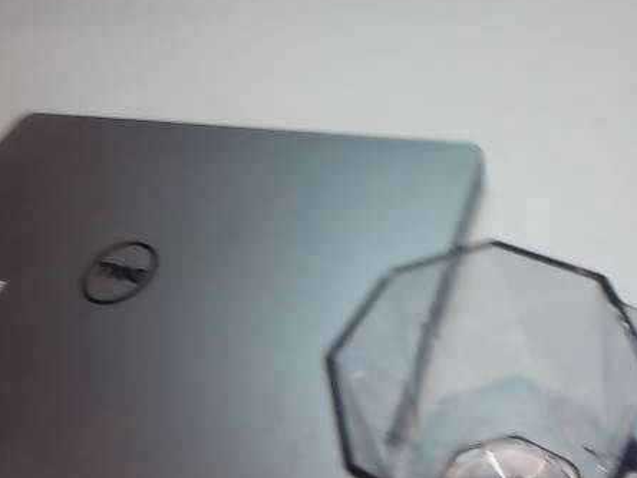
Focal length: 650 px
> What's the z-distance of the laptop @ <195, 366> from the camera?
roughly 0.288 m
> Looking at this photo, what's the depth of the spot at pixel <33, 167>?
roughly 0.426 m
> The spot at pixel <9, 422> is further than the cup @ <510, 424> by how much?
roughly 0.050 m
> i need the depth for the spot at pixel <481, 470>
roughly 0.239 m
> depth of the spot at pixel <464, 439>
roughly 0.249 m
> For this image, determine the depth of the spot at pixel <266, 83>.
roughly 0.455 m
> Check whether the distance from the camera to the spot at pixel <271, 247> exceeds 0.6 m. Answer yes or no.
no
